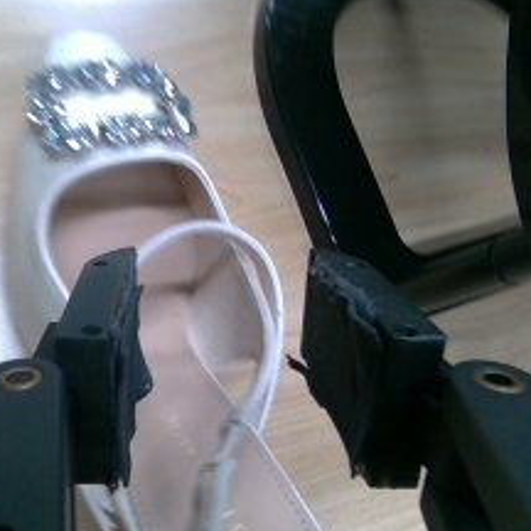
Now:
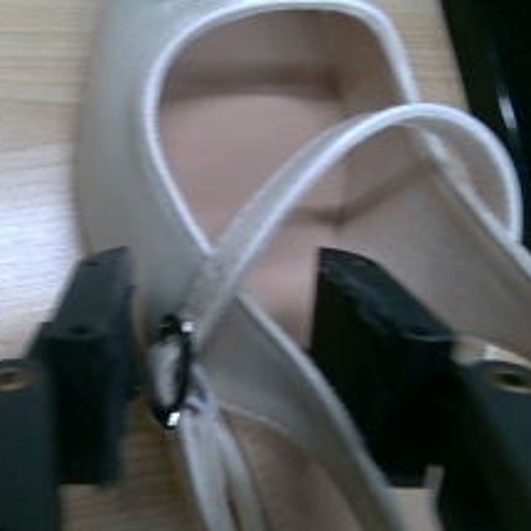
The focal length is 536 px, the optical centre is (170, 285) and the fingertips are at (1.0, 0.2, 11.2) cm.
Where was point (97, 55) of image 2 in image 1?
[15, 192]
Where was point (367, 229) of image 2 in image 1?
[206, 294]
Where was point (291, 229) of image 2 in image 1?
[162, 299]
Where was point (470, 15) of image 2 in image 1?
[287, 135]
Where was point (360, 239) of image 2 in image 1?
[203, 301]
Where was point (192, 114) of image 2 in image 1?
[83, 225]
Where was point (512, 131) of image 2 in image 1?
[324, 213]
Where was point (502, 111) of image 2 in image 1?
[316, 200]
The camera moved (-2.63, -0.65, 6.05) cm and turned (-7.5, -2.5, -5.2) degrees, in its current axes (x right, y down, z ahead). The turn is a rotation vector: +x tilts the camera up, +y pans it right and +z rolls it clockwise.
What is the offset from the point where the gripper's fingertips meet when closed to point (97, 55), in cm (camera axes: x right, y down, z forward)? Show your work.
Match in image 1: (15, 192)
Lens distortion: small
Corrected for the turn = (15, 192) rotated by (7.5, 2.5, 5.2) degrees = (48, 106)
Disparity in y = 106 − 55 = 51 px
Pixels from centre = 106 − 285 = -179 px
Depth = (focal length × move down − pixels from centre × move ahead) ÷ disparity = (536 × (-0.65) − (-179) × 6.05) ÷ 51 = (-348.4 − (-1082.95)) ÷ 51 = 734.55 ÷ 51 = 14.4 cm
Right of the camera = (x − centre x) × depth ÷ focal length = (97 − 170) × 14.4 ÷ 536 = -2.0 cm
Down from the camera = (y − centre y) × depth ÷ focal length = (55 − 285) × 14.4 ÷ 536 = -6.2 cm
From the fingertips = (right, down, depth) − fingertips = (-2.0, -6.2, 14.4) − (1.0, 0.2, 11.2) = (-3.0, -6.4, 3.2) cm
Between the fingers? no
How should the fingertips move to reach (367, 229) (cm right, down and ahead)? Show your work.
Match in image 1: (206, 294)
Lens distortion: small
Corrected for the turn = (206, 294) rotated by (7.5, 2.5, 5.2) degrees = (232, 228)
Disparity in x = 232 − 367 = -135 px
Pixels from centre = 232 − 170 = 62 px
Depth = (focal length × move right − pixels from centre × move ahead) ÷ disparity = (536 × (-2.63) − 62 × 6.05) ÷ (-135) = (-1409.68 − 375.1) ÷ (-135) = -1784.78 ÷ (-135) = 13.2 cm
Right of the camera = (x − centre x) × depth ÷ focal length = (367 − 170) × 13.2 ÷ 536 = 4.9 cm
Down from the camera = (y − centre y) × depth ÷ focal length = (229 − 285) × 13.2 ÷ 536 = -1.4 cm
From the fingertips = (right, down, depth) − fingertips = (4.9, -1.4, 13.2) − (1.0, 0.2, 11.2) = (3.9, -1.6, 2.0) cm
Between the fingers? no
